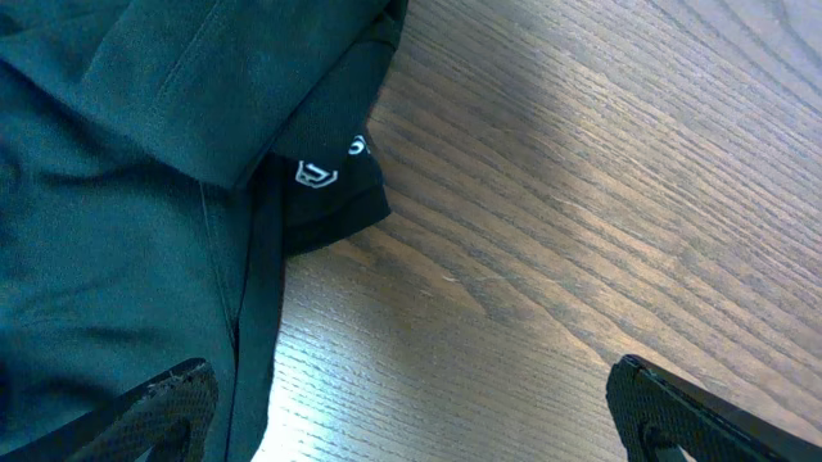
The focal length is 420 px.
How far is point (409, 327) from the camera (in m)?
0.19
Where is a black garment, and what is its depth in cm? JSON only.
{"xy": [189, 171], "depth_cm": 15.0}
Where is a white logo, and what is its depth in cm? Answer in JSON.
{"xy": [312, 177], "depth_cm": 17.7}
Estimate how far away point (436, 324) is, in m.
0.20
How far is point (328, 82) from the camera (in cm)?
16.7
